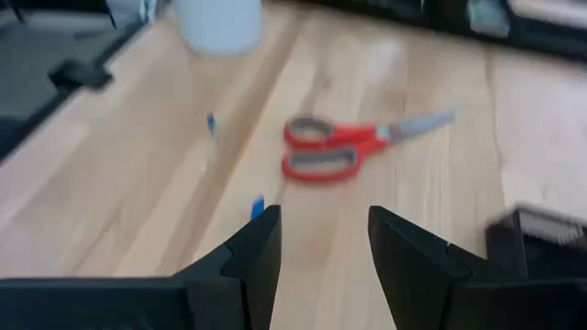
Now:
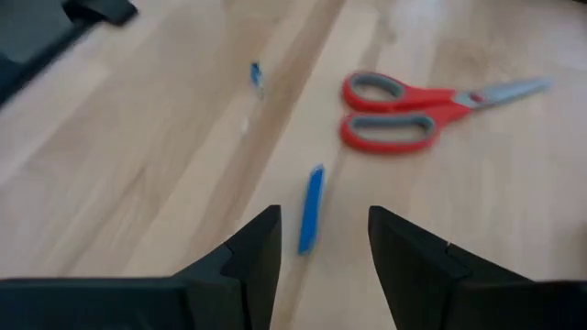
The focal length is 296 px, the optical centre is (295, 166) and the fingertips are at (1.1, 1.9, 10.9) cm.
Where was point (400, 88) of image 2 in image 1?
[330, 127]
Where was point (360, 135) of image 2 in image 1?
[298, 169]
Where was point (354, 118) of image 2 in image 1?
[293, 155]
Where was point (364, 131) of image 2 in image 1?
[302, 165]
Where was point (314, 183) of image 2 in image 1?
[258, 212]
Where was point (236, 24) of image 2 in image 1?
[197, 81]
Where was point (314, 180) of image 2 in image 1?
[258, 209]
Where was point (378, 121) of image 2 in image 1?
[313, 156]
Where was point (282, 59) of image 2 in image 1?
[235, 109]
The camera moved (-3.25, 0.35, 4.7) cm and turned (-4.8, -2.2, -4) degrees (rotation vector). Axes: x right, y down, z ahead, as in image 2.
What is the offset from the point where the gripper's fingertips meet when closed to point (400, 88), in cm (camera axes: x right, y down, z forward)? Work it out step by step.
Same point in image 1: (330, 127)
Lens distortion: small
With the camera's turn undone = (330, 127) rotated by (4.8, 2.2, 4) degrees = (346, 104)
Disparity in x = 346 − 400 = -54 px
Pixels from centre = 346 − 295 = 51 px
Depth = (focal length × move right − pixels from centre × move ahead) / disparity = (296 × (-3.25) − 51 × 4.7) / (-54) = (-962 − 239.7) / (-54) = -1201.7 / (-54) = 22.3 cm
Right of the camera = (x − centre x) × depth / focal length = (400 − 295) × 22.3 / 296 = 7.9 cm
Down from the camera = (y − centre y) × depth / focal length = (88 − 166) × 22.3 / 296 = -5.9 cm
From the fingertips = (right, down, depth) − fingertips = (7.9, -5.9, 22.3) − (1.1, 1.9, 10.9) = (6.8, -7.8, 11.4) cm
Would closing now pinch that exact spot? no
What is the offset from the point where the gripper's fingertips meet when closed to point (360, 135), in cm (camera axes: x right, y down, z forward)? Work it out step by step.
Same point in image 1: (298, 169)
Lens distortion: small
With the camera's turn undone = (298, 169) rotated by (4.8, 2.2, 4) degrees = (310, 145)
Disparity in x = 310 − 360 = -50 px
Pixels from centre = 310 − 295 = 15 px
Depth = (focal length × move right − pixels from centre × move ahead) / disparity = (296 × (-3.25) − 15 × 4.7) / (-50) = (-962 − 70.5) / (-50) = -1032.5 / (-50) = 20.6 cm
Right of the camera = (x − centre x) × depth / focal length = (360 − 295) × 20.6 / 296 = 4.5 cm
Down from the camera = (y − centre y) × depth / focal length = (135 − 166) × 20.6 / 296 = -2.2 cm
From the fingertips = (right, down, depth) − fingertips = (4.5, -2.2, 20.6) − (1.1, 1.9, 10.9) = (3.4, -4.1, 9.7) cm
Would closing now pinch that exact spot? no
